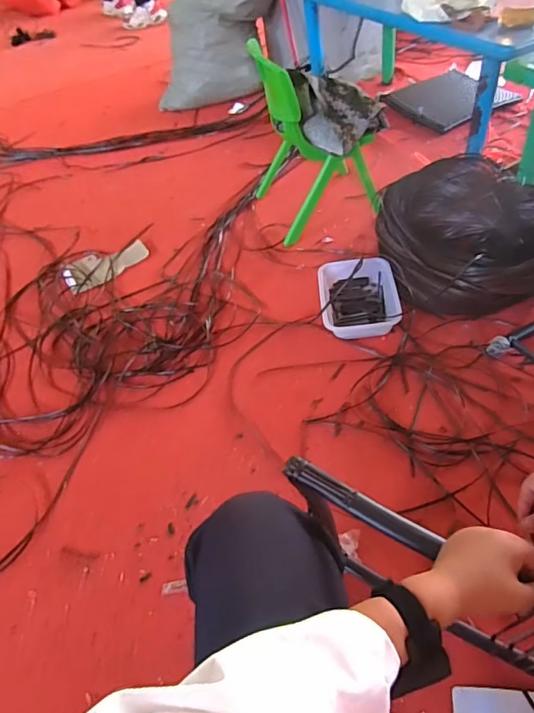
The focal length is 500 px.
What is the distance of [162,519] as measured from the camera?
3.597 feet

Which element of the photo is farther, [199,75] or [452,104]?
[199,75]

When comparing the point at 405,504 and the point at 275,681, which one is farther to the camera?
the point at 405,504

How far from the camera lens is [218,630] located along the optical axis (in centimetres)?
53.1

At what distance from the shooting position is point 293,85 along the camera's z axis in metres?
1.368

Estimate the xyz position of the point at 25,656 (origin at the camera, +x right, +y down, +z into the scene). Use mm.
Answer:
(-439, 555, 995)

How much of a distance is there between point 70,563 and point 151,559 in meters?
0.169

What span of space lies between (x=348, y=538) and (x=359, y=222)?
1141 millimetres

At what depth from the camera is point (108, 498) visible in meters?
1.170

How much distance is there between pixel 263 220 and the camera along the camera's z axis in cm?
176.0

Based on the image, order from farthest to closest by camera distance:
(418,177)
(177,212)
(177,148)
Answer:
(177,148) > (177,212) > (418,177)

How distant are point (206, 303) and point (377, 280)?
50.1cm

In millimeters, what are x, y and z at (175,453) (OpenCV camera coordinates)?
(-205, 227, 1212)

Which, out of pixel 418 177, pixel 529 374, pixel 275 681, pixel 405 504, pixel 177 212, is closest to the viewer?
pixel 275 681

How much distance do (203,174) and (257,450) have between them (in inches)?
48.85

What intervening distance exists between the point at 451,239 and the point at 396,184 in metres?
0.243

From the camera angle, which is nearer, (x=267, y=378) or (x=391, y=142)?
(x=267, y=378)

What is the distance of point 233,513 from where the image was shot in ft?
1.889

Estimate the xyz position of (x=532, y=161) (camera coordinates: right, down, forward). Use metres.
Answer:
(0.791, -0.580, 1.411)

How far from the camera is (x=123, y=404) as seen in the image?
1317 mm

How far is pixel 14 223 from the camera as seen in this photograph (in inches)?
74.72

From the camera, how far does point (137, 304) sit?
154.5cm

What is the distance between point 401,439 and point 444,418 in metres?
0.116
